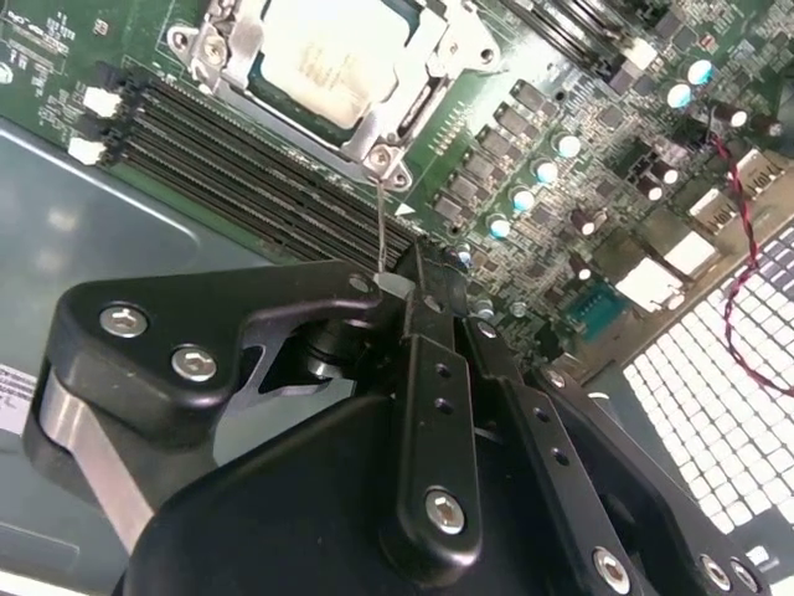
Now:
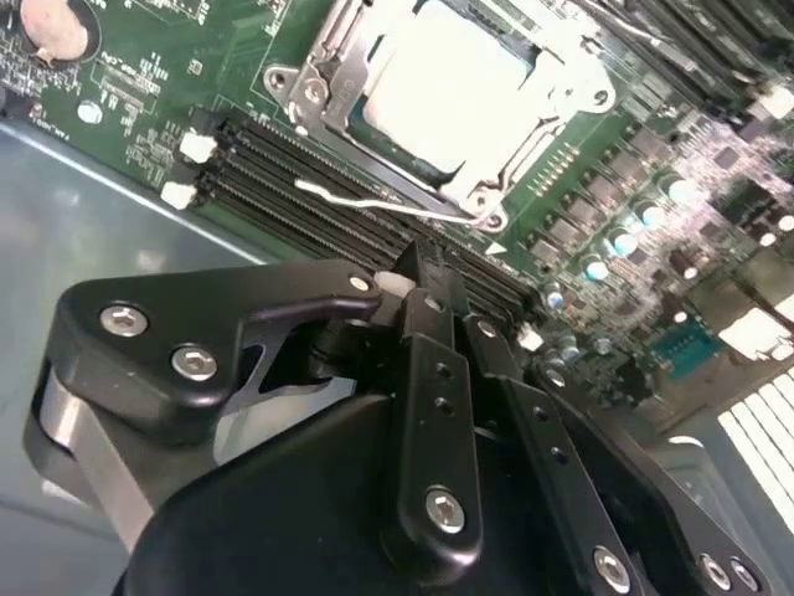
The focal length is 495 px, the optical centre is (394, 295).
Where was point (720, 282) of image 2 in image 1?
[621, 241]
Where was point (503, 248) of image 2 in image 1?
[411, 209]
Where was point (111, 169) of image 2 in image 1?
[24, 130]
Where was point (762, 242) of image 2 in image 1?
[650, 197]
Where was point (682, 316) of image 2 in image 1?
[587, 273]
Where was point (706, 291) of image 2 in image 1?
[610, 250]
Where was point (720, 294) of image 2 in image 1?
[623, 254]
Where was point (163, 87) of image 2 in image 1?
[70, 47]
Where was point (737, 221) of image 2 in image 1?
[625, 176]
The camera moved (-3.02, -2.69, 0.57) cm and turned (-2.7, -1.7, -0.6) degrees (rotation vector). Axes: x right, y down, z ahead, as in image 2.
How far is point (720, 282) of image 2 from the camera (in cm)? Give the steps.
Match in image 1: (621, 241)
Lens distortion: small
Corrected for the turn = (621, 241) rotated by (2.7, 1.7, 0.6) degrees = (641, 219)
Parallax in x = 641 − 720 = -79 px
Pixels from centre = 641 − 394 = 247 px
Depth = (focal length × move right − pixels from centre × move ahead) / parallax = (495 × (-3.02) − 247 × 0.57) / (-79) = (-1494.9 − 140.79) / (-79) = -1635.69 / (-79) = 20.7 cm
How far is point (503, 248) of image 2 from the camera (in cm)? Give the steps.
Match in image 1: (411, 209)
Lens distortion: small
Corrected for the turn = (411, 209) rotated by (2.7, 1.7, 0.6) degrees = (427, 185)
Parallax in x = 427 − 503 = -76 px
Pixels from centre = 427 − 394 = 33 px
Depth = (focal length × move right − pixels from centre × move ahead) / parallax = (495 × (-3.02) − 33 × 0.57) / (-76) = (-1494.9 − 18.81) / (-76) = -1513.71 / (-76) = 19.9 cm
